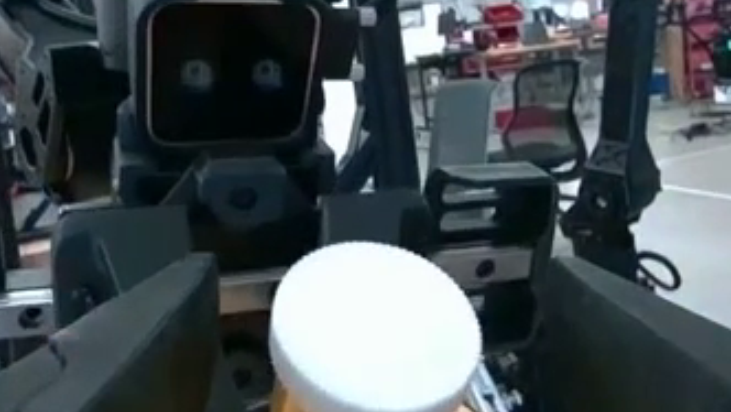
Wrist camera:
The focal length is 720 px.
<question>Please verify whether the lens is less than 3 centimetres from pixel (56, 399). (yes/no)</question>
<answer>no</answer>
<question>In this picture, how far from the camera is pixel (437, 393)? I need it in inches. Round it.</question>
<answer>I'd estimate 4 inches.</answer>
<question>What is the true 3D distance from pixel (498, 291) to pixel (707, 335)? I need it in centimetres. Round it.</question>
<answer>12 centimetres</answer>
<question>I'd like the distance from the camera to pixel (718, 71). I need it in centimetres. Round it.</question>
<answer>Roughly 574 centimetres from the viewpoint.</answer>
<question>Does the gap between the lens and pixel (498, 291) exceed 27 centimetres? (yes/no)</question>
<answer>no</answer>
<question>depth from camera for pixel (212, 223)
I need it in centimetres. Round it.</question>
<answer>19 centimetres.</answer>
